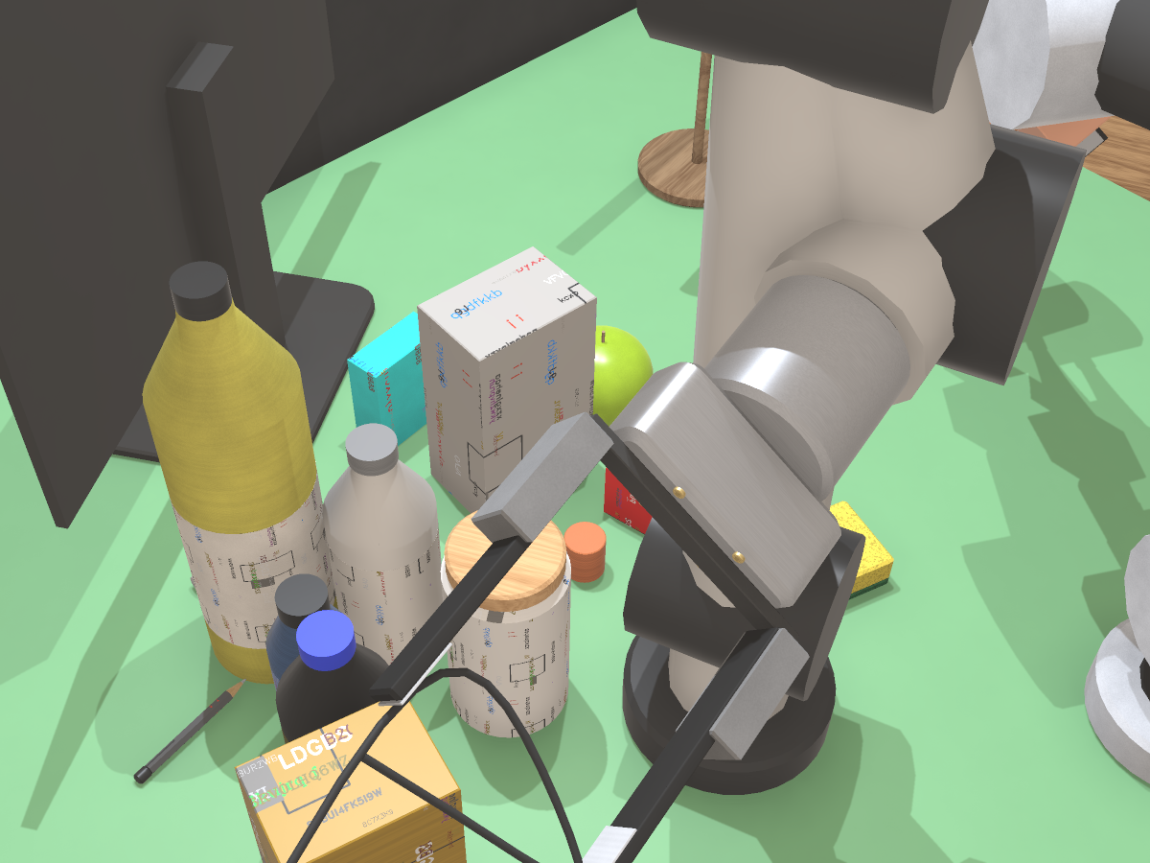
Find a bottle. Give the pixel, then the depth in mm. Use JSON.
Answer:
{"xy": [382, 543], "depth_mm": 867}

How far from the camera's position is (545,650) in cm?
87.4

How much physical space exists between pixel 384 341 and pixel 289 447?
0.824 feet

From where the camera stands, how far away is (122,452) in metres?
1.092

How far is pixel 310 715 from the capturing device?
78.2cm

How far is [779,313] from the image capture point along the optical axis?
568 millimetres

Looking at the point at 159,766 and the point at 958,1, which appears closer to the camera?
the point at 958,1

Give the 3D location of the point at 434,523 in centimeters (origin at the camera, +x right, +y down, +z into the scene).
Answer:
(-8.6, 5.6, 89.1)

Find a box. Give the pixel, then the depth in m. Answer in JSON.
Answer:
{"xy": [503, 369], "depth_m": 0.953}

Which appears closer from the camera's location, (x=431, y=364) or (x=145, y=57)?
(x=145, y=57)

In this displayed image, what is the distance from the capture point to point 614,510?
1056mm

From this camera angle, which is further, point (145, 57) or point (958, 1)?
point (145, 57)

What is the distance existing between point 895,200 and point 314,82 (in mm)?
754

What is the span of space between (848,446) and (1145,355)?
0.734m

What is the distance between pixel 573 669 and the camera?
97.3 centimetres

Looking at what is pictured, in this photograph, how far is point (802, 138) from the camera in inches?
21.96

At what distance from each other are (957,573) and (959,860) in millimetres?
222

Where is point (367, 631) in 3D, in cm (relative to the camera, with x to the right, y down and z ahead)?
(-13.2, 12.7, 93.0)

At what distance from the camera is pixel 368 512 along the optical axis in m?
0.861
